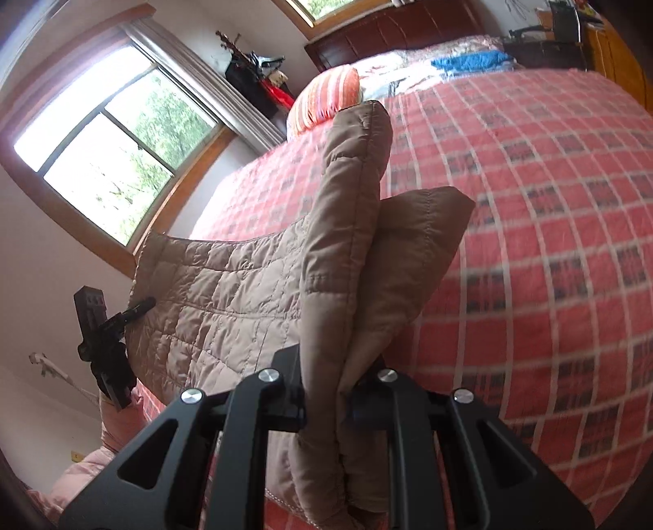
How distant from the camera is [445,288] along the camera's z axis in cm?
23.6

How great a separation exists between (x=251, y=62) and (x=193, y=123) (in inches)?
30.75

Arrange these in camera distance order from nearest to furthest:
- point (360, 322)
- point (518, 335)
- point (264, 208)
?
1. point (360, 322)
2. point (518, 335)
3. point (264, 208)

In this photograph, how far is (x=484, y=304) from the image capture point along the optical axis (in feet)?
0.658

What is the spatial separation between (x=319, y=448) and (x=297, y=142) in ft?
2.599

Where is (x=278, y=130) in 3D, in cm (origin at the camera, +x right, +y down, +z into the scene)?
(-45.9, -124.8, 201.3)

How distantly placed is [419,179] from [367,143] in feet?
0.885

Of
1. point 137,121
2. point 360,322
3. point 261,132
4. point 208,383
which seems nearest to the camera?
point 360,322

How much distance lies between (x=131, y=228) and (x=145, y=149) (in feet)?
1.965

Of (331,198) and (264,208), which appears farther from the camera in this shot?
(264,208)

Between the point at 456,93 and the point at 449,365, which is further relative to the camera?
the point at 456,93

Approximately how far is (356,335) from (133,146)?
6.561 ft

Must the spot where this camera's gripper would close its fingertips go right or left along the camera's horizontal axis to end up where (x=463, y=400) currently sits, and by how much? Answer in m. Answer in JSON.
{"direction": "right", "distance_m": 0.041}

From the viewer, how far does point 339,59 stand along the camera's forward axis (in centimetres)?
187.6

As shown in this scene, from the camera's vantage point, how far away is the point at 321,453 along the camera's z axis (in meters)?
0.078

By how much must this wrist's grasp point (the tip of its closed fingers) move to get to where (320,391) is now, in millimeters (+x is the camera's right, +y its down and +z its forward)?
(-4, 6, -50)

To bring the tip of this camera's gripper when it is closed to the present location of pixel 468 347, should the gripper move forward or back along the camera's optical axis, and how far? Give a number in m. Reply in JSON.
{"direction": "forward", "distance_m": 0.063}

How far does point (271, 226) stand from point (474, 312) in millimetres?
421

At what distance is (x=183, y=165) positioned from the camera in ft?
5.023

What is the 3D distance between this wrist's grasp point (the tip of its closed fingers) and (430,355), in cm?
13.3

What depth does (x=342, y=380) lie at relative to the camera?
0.268 feet

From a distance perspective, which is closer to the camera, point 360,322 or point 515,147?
point 360,322

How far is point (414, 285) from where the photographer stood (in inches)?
4.02

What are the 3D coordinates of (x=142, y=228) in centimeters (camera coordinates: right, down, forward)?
(-121.6, -25.5, 128.6)

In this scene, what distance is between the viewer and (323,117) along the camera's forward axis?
1220mm

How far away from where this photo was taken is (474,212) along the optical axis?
25.9cm

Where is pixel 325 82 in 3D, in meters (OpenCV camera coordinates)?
(-0.024, -1.150, 1.250)
